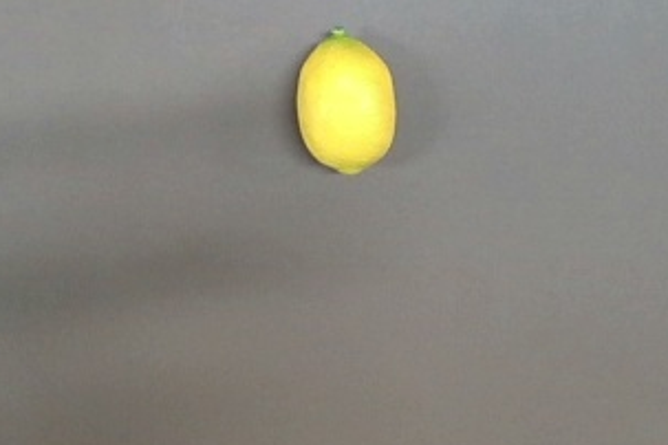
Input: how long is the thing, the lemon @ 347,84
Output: 8.6cm.
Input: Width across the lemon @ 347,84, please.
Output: 5.8cm.
